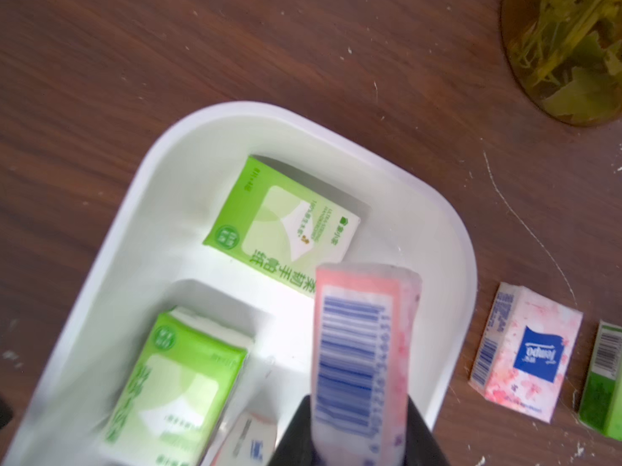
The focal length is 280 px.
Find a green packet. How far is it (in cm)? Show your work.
Location: (157, 434)
Edge pixels: (130, 376), (220, 415)
Apparent span = sqrt((220 - 130)^2 + (415 - 376)^2) = 98 px
True span ≈ 5.2 cm
Distance = focal length * true span / apparent span = 280 * 5.2 / 98 = 14.9 cm
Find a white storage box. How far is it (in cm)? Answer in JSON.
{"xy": [154, 271], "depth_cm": 15.6}
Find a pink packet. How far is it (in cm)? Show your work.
Location: (368, 295)
Edge pixels: (312, 380), (407, 385)
Apparent span = sqrt((407 - 312)^2 + (385 - 380)^2) = 95 px
True span ≈ 2.3 cm
Distance = focal length * true span / apparent span = 280 * 2.3 / 95 = 6.8 cm
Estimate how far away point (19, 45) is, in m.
0.179
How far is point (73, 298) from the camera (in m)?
0.177
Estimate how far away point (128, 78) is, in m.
0.188
